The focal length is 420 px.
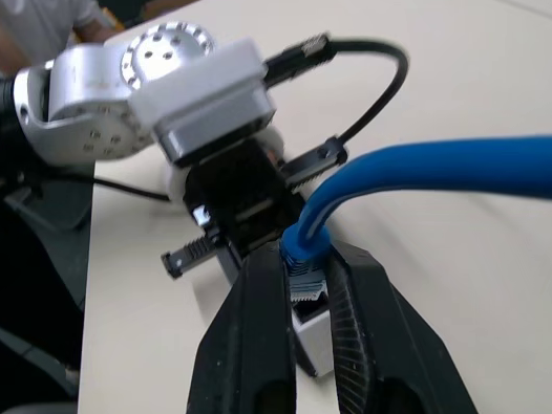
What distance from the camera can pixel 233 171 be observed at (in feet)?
0.622

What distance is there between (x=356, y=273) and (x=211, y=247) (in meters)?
0.132

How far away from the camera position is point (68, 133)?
0.222 metres

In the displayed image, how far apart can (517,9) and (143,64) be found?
0.339 m

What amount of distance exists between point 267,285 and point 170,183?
14.1 cm

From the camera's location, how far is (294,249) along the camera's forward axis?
8.6 cm

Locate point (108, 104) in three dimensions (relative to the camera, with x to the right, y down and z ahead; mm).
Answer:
(-87, -53, 213)

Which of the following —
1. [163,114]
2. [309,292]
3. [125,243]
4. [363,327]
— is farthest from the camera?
[125,243]

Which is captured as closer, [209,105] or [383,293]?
[383,293]

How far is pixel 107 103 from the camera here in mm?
213

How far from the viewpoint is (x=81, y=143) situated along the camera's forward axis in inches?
9.06

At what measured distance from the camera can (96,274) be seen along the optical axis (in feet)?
0.912

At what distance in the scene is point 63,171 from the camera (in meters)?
0.262

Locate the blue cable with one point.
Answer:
(454,171)

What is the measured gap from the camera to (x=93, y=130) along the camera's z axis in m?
0.224

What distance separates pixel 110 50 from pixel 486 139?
0.221 meters

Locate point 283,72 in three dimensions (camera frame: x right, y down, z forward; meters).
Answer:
(0.003, -0.059, 0.183)

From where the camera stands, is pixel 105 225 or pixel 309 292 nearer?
pixel 309 292
